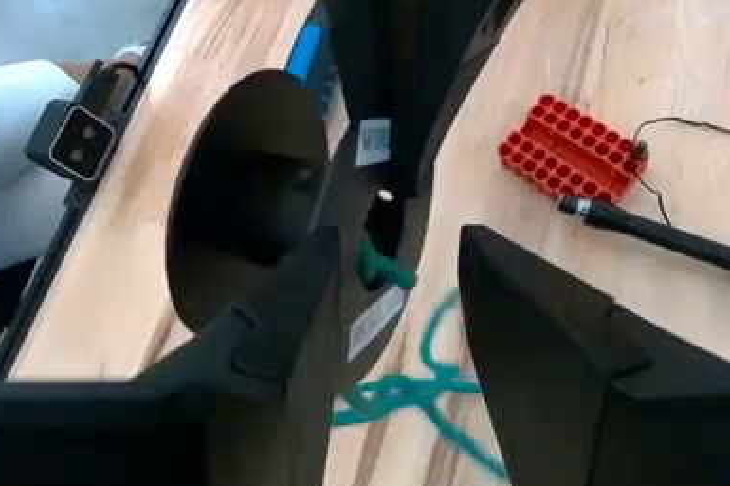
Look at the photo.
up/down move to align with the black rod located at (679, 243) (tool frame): 86 mm down
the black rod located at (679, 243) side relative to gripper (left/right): Right
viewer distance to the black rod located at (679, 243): 288 mm
